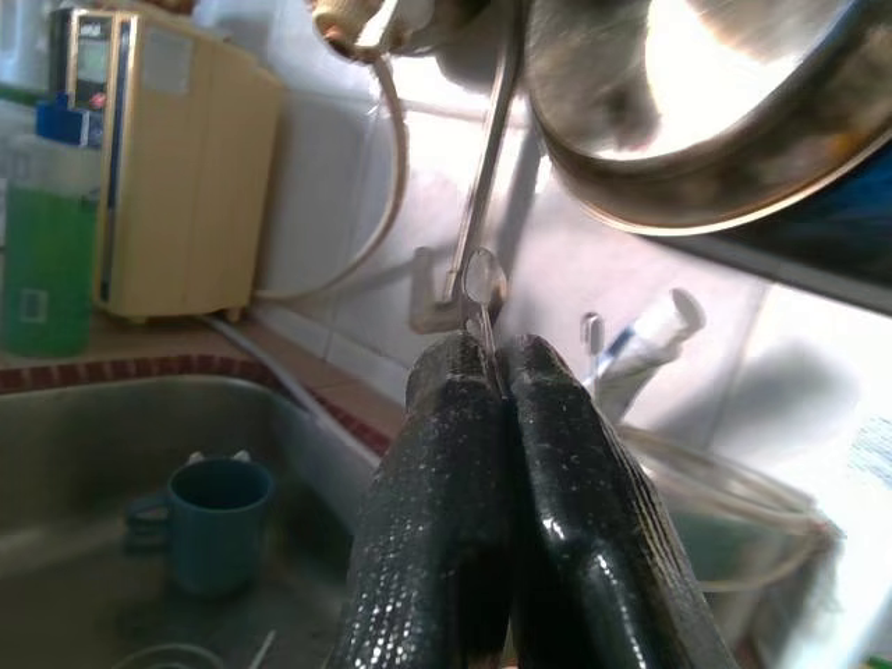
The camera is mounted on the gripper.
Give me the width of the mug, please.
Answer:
Somewhere near 0.112 meters.
